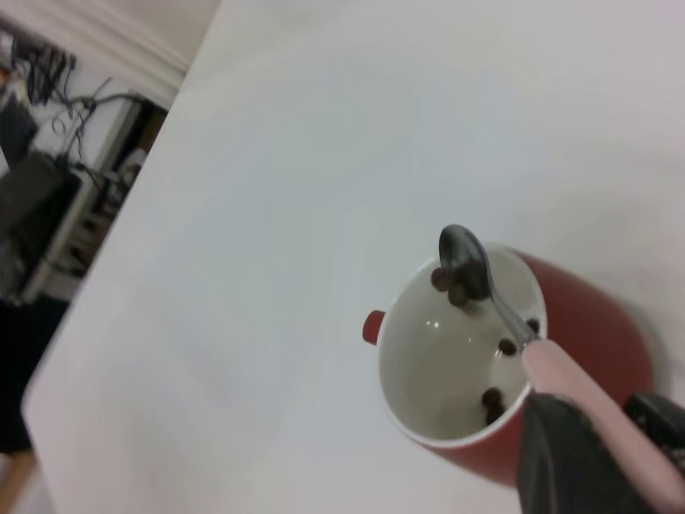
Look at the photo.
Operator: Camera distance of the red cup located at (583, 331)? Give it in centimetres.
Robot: 23.5
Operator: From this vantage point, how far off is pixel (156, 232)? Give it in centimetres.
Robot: 68.6
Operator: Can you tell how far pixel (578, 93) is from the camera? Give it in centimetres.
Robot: 35.0
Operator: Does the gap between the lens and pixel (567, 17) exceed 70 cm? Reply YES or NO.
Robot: NO
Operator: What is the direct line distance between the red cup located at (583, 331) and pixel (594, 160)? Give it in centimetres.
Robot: 12.9
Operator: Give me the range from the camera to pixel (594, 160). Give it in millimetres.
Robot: 330
